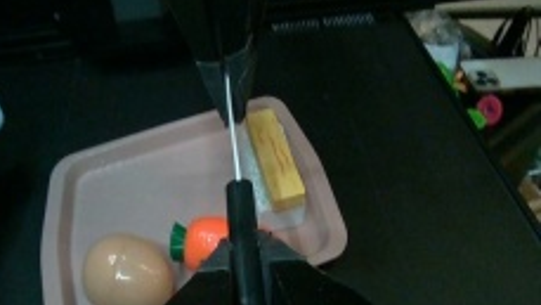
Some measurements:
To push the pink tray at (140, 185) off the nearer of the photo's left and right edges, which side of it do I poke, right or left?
right
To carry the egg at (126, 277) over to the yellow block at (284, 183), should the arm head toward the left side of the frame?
no
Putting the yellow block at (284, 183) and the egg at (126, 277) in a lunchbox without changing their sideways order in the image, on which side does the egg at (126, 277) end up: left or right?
left
